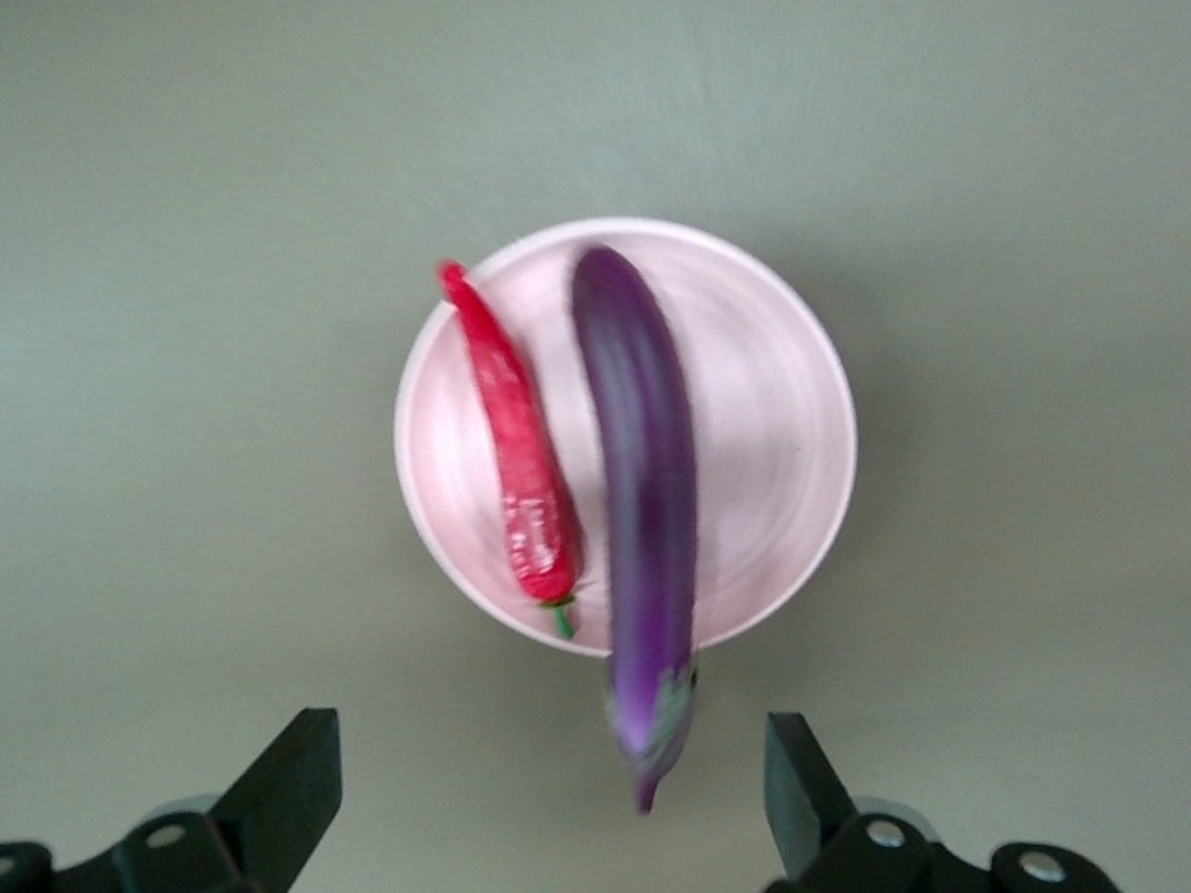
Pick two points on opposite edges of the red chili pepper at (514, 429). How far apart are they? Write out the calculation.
True span ≈ 15.9 cm
Edges: (483, 300), (566, 637)
Apparent span = √((566 - 483)² + (637 - 300)²) = 347 px
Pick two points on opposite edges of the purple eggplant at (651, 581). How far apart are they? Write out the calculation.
True span ≈ 20.1 cm
Edges: (622, 257), (668, 770)
Apparent span = √((668 - 622)² + (770 - 257)²) = 515 px
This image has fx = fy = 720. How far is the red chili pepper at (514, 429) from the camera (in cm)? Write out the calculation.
Depth = focal length × true span / apparent span = 720 × 15.9 / 347 = 33.0 cm
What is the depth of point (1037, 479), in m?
0.321
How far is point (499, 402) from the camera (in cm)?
30.7
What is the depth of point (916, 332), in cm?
30.7
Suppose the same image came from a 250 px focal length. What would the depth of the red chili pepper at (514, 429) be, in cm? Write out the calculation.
Depth = focal length × true span / apparent span = 250 × 15.9 / 347 = 11.5 cm
